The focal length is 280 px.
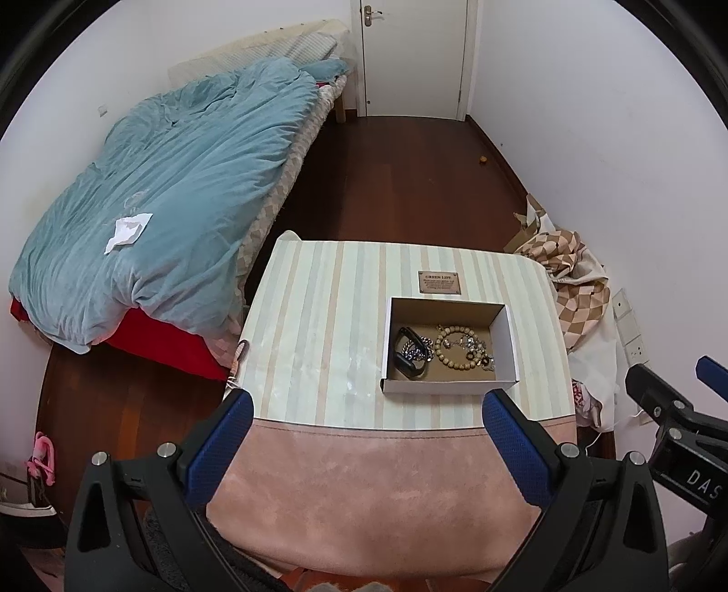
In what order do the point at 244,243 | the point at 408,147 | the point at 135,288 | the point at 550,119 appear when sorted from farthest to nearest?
the point at 408,147 > the point at 550,119 > the point at 244,243 > the point at 135,288

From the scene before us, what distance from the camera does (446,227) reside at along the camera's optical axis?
3.966ft

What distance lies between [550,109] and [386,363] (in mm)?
1378

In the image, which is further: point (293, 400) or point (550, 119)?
point (550, 119)

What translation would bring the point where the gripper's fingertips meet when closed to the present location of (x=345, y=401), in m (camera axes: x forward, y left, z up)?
(0.257, 0.029, -0.098)

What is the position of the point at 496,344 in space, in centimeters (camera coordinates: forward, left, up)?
(40.0, -20.3, -5.5)

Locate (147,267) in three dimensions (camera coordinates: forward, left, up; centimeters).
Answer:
(35.8, 36.5, 6.9)

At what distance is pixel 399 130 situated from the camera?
5.935 feet

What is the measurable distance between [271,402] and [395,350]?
0.672 feet

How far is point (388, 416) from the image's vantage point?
37.3cm

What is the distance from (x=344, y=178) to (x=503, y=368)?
1.38 m

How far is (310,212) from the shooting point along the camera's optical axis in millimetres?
1285

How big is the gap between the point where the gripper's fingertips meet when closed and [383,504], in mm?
287

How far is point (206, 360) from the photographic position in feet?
1.90

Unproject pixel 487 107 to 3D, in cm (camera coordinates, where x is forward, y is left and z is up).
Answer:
(150.9, -88.6, 147.4)

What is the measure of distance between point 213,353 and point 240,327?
0.10m

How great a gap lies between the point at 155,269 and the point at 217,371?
337 mm

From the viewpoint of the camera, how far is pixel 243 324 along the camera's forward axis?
1.770ft

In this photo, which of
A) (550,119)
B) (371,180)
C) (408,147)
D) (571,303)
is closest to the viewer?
(571,303)

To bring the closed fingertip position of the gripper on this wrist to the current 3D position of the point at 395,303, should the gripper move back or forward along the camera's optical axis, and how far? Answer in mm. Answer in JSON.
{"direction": "forward", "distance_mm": 272}

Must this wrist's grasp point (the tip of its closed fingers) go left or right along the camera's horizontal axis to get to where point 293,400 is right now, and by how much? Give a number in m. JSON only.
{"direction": "left", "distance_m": 0.107}

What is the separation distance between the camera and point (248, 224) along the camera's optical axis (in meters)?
0.55

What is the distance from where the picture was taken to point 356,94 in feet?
5.91

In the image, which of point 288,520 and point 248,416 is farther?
point 288,520

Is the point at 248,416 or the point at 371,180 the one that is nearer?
the point at 248,416

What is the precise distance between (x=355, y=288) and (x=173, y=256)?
32.8 centimetres

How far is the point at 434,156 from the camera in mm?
1567
